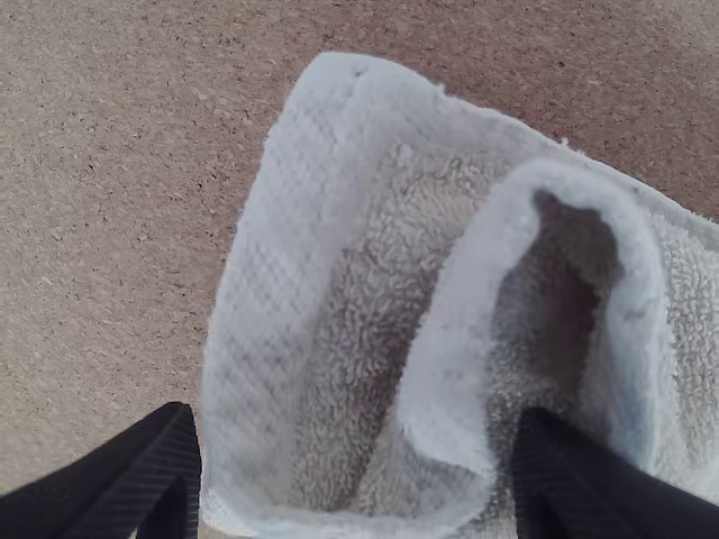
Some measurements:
What's the depth to the spot at <292, 188>?
(A) 3.9cm (B) 18.6cm (C) 6.6cm (D) 11.1cm
D
Can you tell how far the spot at <392, 365> is from the camera?
(A) 5.8cm (B) 45.4cm (C) 11.5cm (D) 22.8cm
C
What depth would a depth sensor at the camera report for the spot at <235, 117>?
(A) 11.8cm (B) 1.1cm (C) 5.4cm (D) 2.5cm
A
How far apart, point to point, are the spot at <392, 365> and the spot at <537, 83>?
(A) 4.7cm (B) 7.0cm
B
How far is the spot at <565, 78> from me, looking through this camera?
(A) 12.8cm (B) 20.5cm
A
